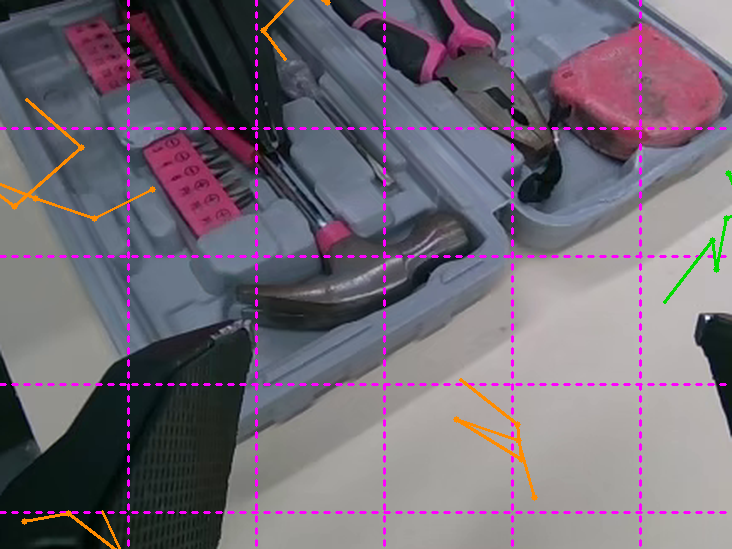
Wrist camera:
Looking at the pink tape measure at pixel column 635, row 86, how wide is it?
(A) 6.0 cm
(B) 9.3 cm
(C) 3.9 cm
(A) 6.0 cm
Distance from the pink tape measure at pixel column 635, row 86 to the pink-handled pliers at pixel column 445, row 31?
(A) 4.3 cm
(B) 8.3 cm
(B) 8.3 cm
